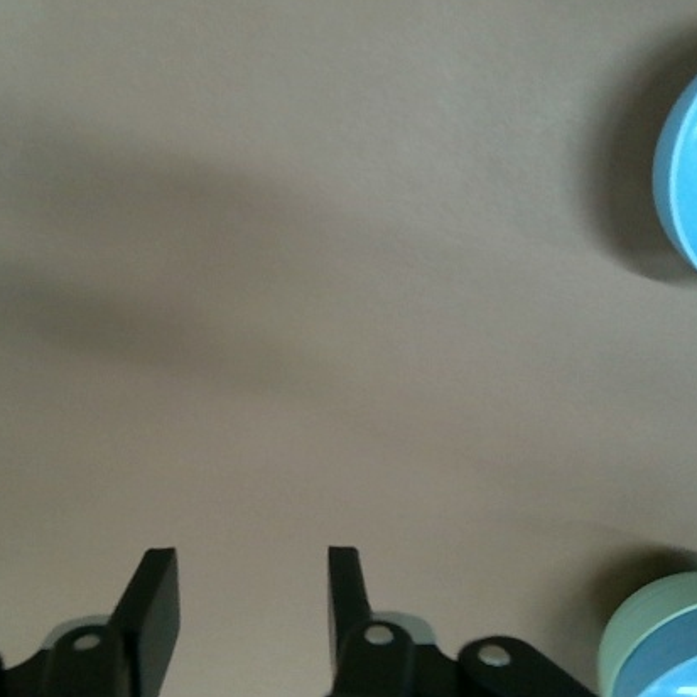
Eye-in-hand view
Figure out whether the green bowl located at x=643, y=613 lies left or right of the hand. right
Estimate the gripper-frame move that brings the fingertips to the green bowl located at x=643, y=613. right: 218 millimeters, then down: 122 millimeters, then forward: 212 millimeters
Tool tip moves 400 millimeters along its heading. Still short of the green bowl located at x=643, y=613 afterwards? no
